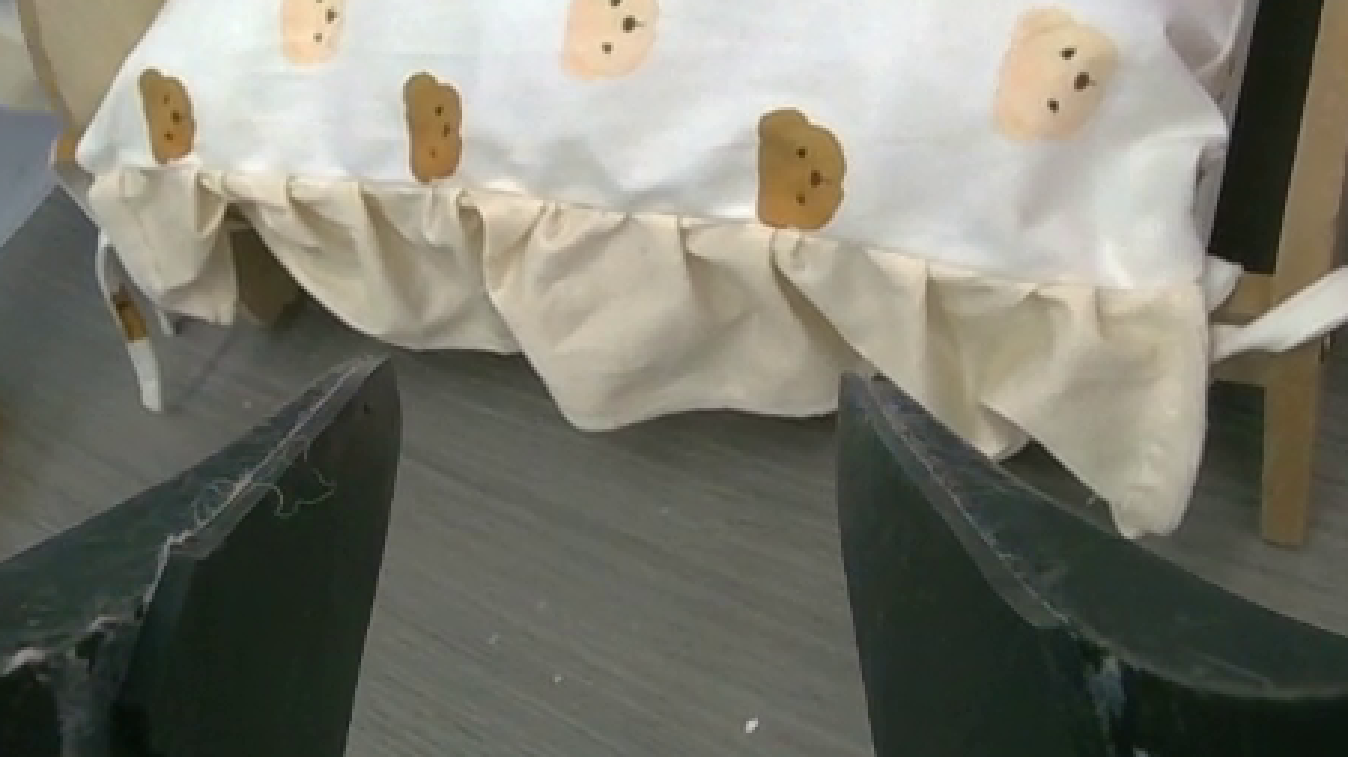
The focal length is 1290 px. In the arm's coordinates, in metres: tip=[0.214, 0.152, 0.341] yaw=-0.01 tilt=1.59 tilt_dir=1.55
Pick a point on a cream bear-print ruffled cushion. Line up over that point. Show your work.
Cream bear-print ruffled cushion: pixel (678, 61)
Spot straight below the gripper: below the image
Error right in the image ≈ -0.037 m
Error up in the image ≈ 0.228 m
Image right, in the arm's axes = (cos(yaw), sin(yaw)) = (cos(-0.01), sin(-0.01)) = (1.000, -0.010)
Image up, in the arm's axes = (-sin(yaw), cos(yaw)) = (0.010, 1.000)
Move = error right × image right + error up × image up = -0.037 × (1.000, -0.010) + 0.228 × (0.010, 1.000) = (-0.035, 0.228) m
New position = tip + move = (0.214, 0.152) + (-0.035, 0.228) = (0.179, 0.380) m
Distance to move = √((-0.035)² + 0.228²) = 0.231 m
Lined up before the move (within 0.02 m)? 0.231 ≥ 0.02, so no
